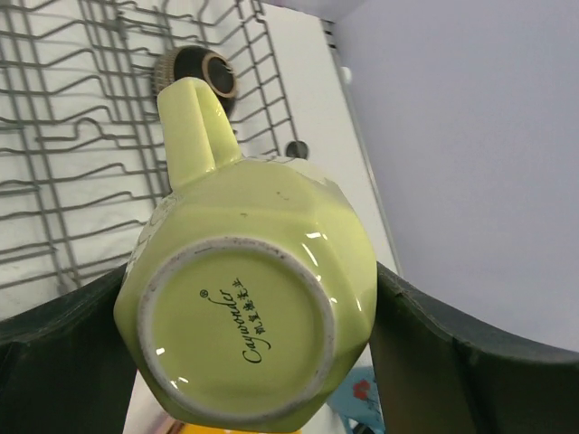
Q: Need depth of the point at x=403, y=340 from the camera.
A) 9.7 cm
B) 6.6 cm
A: A)
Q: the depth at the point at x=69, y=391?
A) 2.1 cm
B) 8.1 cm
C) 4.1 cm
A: B)
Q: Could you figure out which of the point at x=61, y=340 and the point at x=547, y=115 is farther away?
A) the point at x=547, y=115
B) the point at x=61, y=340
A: A)
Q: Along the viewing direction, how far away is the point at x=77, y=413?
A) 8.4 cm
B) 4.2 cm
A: A)
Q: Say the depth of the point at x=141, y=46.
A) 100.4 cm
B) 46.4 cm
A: B)
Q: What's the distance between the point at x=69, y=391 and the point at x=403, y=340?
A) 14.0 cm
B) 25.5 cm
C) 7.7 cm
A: C)
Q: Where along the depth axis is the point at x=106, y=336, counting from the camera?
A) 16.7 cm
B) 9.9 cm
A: B)
